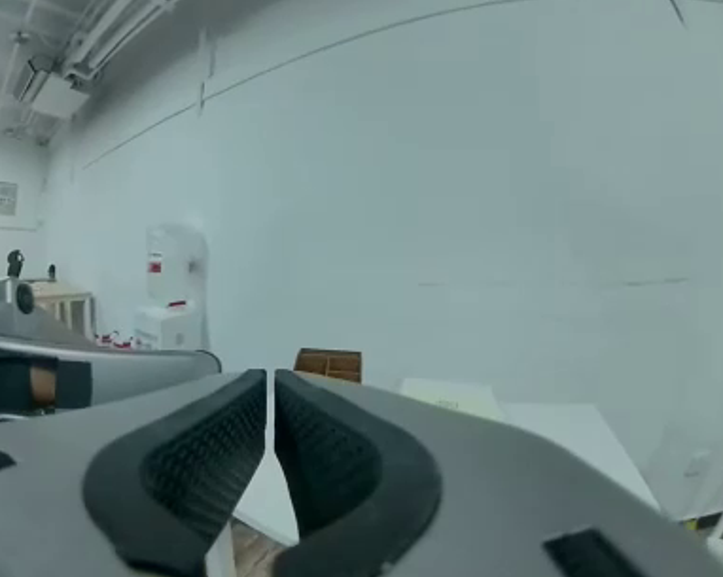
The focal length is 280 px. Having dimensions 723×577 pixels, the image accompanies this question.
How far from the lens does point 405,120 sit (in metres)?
1.024

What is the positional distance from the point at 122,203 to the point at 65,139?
247.1cm

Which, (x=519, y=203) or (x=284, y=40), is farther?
(x=284, y=40)

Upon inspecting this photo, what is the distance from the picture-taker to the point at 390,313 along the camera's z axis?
1147 mm

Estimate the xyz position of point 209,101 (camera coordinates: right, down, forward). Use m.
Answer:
(-0.864, -1.121, 1.297)

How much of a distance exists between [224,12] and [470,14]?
1.574 metres

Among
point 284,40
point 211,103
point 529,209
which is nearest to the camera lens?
point 529,209

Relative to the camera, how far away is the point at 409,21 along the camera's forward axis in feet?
3.073

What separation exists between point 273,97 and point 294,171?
43.6cm

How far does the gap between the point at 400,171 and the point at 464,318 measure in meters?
0.585

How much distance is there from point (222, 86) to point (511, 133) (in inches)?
59.79

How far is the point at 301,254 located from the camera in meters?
1.234

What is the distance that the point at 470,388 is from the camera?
82.6cm

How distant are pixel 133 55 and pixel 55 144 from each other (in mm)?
2590

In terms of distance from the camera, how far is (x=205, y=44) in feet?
4.035

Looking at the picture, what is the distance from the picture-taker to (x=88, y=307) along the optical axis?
197.5 cm

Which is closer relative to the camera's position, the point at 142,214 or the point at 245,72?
the point at 245,72

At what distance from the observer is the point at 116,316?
184.4cm

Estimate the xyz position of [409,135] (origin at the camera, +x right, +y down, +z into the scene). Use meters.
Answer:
(0.213, -0.572, 1.029)

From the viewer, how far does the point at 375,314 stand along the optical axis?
116.6 cm

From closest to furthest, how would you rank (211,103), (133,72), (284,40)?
(284,40) < (211,103) < (133,72)

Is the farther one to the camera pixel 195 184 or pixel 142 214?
pixel 142 214

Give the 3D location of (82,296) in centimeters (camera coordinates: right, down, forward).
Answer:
(-246.5, 20.9, 182.1)
